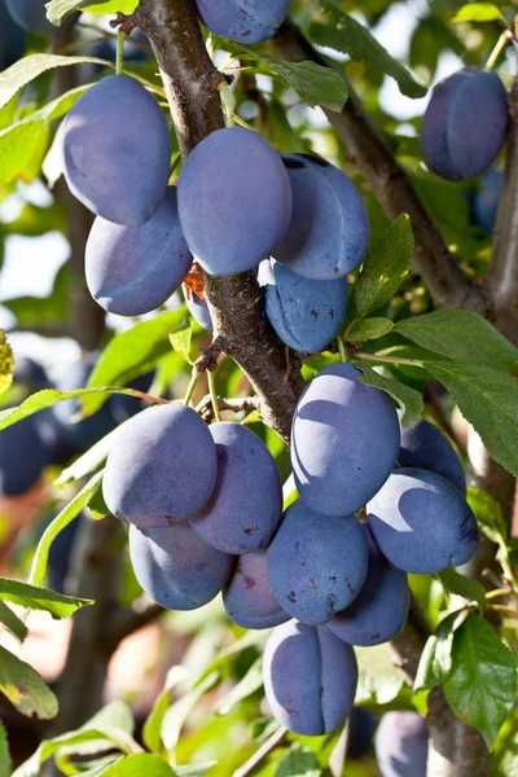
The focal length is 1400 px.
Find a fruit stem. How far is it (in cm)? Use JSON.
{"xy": [214, 395], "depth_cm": 45.2}
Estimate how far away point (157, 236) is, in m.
0.408
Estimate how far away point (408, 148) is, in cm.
72.1
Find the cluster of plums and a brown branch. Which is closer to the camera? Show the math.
Cluster of plums: pixel (302, 545), depth ≈ 42.8 cm
Brown branch: pixel (389, 185), depth ≈ 58.3 cm
Depths: 42.8 < 58.3
Answer: cluster of plums
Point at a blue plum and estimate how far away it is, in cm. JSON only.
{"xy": [342, 440], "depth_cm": 40.7}
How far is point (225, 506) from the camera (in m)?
0.427
